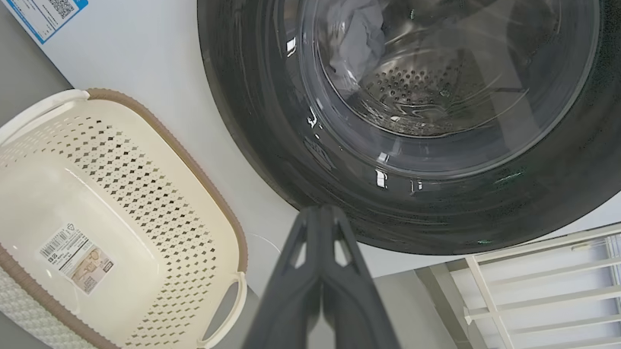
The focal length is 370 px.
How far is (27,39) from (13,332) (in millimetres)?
348

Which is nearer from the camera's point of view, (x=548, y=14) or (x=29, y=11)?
(x=548, y=14)

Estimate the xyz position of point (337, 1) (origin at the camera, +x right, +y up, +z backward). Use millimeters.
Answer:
(27, 181, -376)

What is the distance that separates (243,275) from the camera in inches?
18.77

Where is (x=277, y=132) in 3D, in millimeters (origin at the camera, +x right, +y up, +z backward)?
(-37, 46, -410)

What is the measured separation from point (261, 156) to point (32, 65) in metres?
0.32

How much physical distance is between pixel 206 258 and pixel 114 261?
0.366 ft

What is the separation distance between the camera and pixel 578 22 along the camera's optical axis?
12.59 inches

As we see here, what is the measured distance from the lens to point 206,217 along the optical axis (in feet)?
1.65

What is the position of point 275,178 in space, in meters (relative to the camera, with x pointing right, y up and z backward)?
(-0.042, -0.005, -0.438)

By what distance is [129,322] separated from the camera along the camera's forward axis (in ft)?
1.54

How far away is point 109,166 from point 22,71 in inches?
6.13

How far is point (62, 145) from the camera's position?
44.5cm

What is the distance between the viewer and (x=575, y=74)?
33.8cm

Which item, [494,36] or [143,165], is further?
[143,165]

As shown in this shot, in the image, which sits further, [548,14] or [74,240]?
[74,240]

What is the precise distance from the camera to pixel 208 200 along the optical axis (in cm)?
49.6

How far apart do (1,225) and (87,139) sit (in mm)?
122

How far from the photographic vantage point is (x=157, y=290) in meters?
0.51

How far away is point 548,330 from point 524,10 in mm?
1547

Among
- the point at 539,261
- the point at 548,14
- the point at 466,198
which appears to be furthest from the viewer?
the point at 539,261

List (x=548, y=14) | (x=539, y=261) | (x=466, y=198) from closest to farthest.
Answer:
(x=548, y=14)
(x=466, y=198)
(x=539, y=261)

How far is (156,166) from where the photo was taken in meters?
0.48
